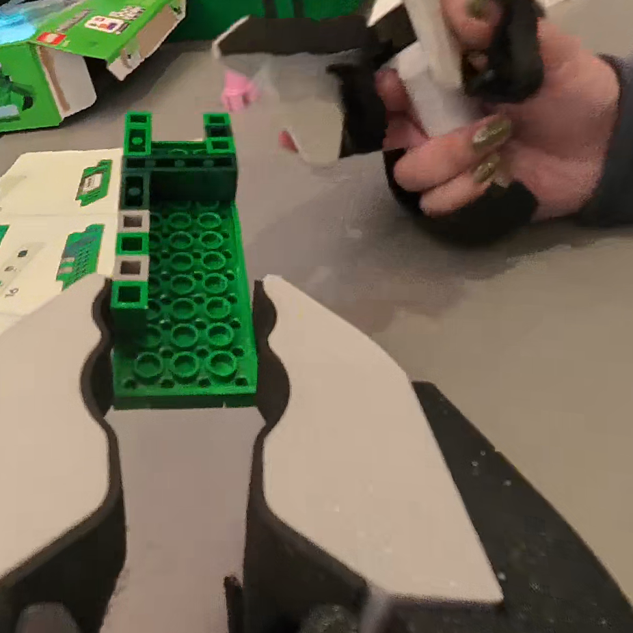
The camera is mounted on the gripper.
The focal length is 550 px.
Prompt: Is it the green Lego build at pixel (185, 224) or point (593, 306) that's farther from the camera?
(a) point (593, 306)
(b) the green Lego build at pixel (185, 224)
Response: a

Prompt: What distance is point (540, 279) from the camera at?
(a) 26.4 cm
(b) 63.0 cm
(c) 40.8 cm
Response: a

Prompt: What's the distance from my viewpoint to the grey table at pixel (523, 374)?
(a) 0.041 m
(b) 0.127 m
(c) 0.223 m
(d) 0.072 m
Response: c

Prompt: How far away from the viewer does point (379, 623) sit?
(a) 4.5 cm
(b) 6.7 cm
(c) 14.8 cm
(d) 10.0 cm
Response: b

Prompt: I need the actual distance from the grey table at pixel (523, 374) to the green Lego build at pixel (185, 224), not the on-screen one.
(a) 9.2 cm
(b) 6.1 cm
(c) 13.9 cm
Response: c

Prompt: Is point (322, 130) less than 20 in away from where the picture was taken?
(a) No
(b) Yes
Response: b

